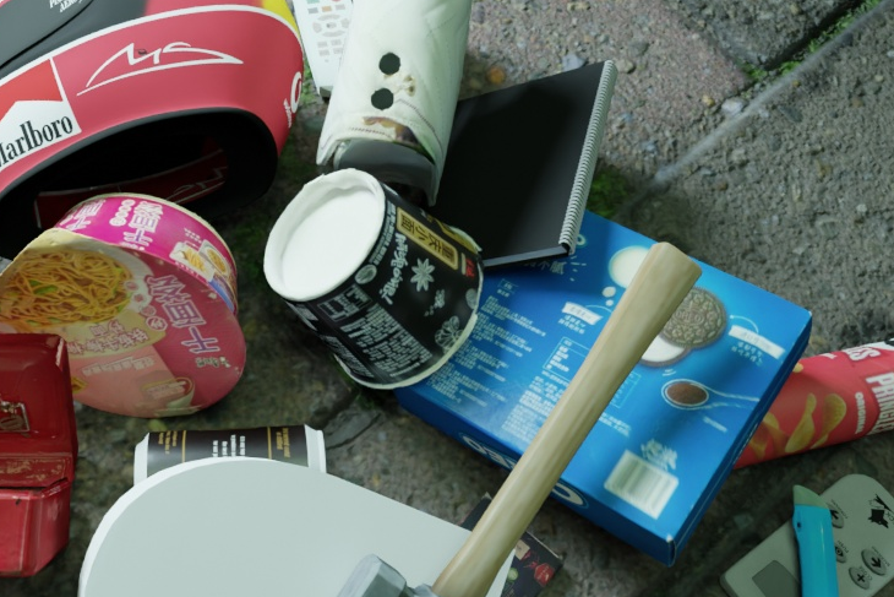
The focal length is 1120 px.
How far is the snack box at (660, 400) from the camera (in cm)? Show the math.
Opposite edges: (483, 279), (750, 441)
True size ≈ 22.6 cm
Size in pixels = √((750 − 483)² + (441 − 279)²) = 312 px
Distance from the camera = focal length × true size / size in pixels = 1120 × 22.6 / 312 = 81.1 cm
